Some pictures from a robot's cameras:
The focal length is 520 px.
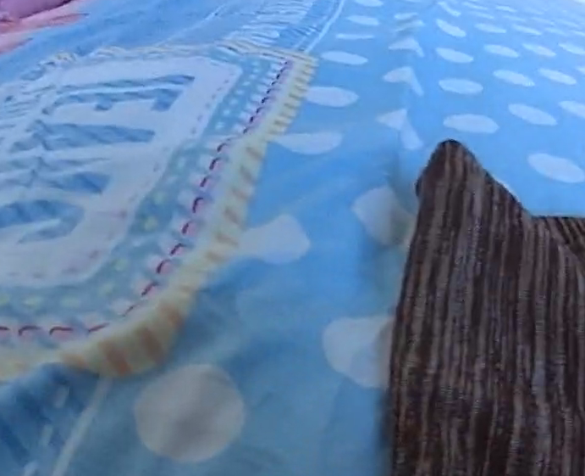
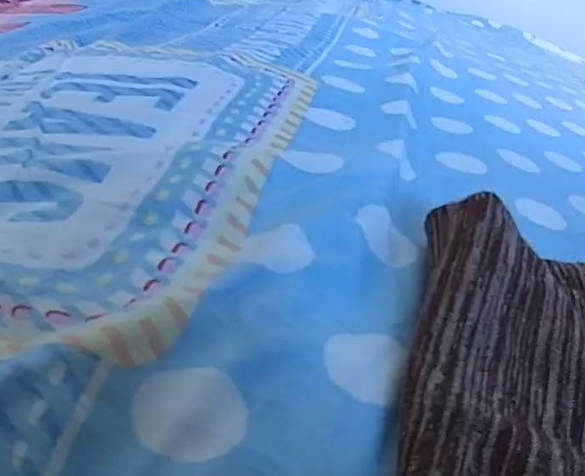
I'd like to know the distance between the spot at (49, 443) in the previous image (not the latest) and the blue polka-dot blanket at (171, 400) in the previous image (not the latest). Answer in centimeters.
I get 3.4cm.

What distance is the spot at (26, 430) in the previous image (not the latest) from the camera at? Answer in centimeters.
Roughly 11.3cm.

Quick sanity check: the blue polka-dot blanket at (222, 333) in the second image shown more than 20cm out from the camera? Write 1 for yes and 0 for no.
0

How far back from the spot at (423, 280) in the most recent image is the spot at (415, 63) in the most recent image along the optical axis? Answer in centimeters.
It's 29.2cm deeper.

